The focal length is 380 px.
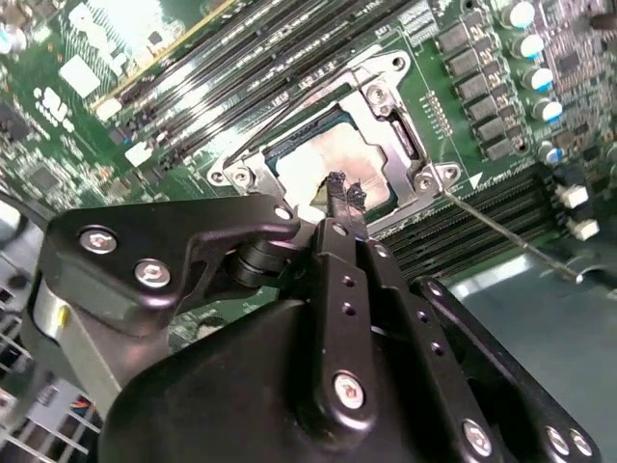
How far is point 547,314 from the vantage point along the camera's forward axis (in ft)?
0.56

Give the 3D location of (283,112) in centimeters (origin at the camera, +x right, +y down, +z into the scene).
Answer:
(-1.0, -5.0, 16.3)

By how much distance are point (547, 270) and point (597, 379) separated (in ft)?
0.20

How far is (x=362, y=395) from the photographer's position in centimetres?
6.3

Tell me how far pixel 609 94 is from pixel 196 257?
0.582 feet

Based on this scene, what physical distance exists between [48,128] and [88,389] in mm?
150

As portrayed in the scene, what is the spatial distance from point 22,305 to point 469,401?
0.866 ft

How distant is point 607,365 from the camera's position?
0.470ft

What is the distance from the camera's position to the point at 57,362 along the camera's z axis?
0.08 meters

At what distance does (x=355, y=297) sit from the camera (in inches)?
3.44

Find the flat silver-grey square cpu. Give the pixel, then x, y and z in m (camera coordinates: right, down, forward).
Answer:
(323, 159), at (0.007, -0.030, 0.167)

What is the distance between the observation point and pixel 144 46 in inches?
6.04

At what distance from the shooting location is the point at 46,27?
151 mm

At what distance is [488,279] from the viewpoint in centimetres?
20.4

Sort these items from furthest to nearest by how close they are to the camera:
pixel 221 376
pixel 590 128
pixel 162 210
1. pixel 590 128
2. pixel 162 210
3. pixel 221 376

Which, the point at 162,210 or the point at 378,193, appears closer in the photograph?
the point at 162,210

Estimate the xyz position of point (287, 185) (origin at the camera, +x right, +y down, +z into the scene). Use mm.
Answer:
(-9, -20, 175)
